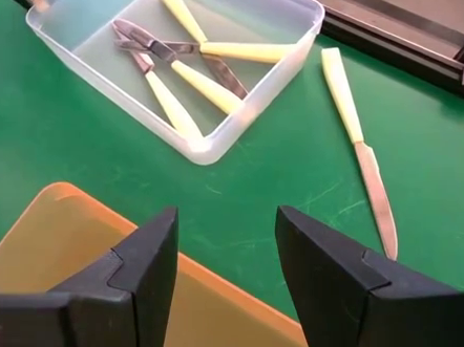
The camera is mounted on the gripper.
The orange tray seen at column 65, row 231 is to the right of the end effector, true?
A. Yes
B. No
B
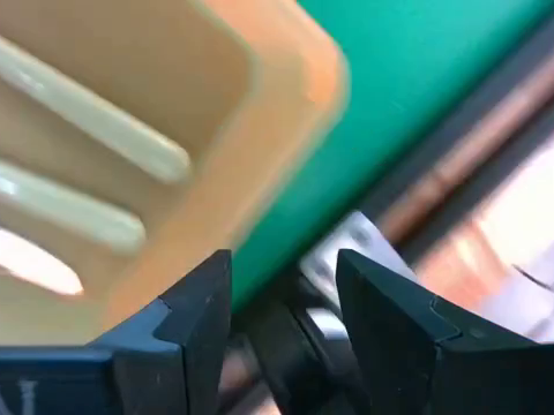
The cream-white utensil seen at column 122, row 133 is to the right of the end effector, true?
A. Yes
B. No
B
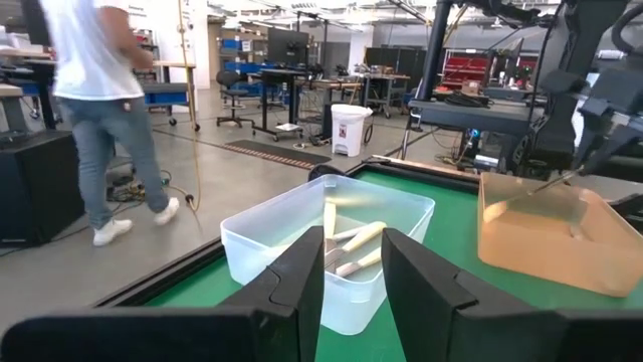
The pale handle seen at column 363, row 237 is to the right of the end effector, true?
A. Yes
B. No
A
